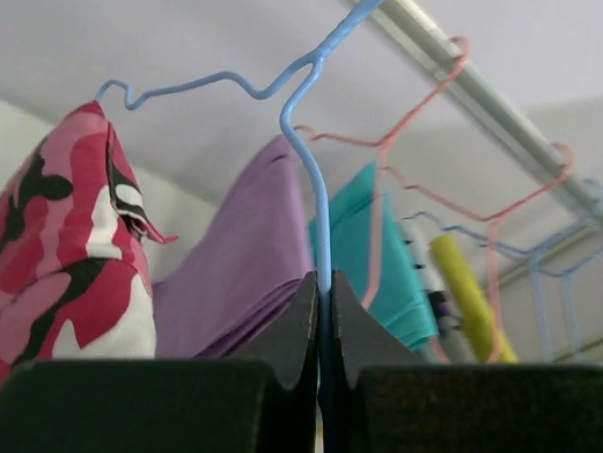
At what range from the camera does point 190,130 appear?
0.745 m

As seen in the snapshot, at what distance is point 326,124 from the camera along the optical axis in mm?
744

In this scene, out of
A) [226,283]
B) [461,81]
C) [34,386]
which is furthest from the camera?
[226,283]

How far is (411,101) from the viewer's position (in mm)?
715

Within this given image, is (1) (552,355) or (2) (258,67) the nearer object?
(2) (258,67)

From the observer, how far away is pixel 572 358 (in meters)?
0.772

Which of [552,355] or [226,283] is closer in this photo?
[226,283]

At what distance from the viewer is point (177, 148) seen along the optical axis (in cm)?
76.9

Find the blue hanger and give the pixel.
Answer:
(304, 144)

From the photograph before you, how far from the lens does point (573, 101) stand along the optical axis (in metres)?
0.732

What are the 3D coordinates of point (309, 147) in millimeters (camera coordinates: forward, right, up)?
(779, 15, 135)

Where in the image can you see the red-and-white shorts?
(63, 258)

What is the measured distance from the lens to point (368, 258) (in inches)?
22.44

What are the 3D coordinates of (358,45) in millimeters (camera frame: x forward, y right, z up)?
(647, 82, 260)

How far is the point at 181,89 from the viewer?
0.688 m

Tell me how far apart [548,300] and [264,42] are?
79.7 cm

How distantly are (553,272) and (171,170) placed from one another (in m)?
0.838

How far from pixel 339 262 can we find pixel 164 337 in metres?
0.236

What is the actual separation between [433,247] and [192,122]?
436mm
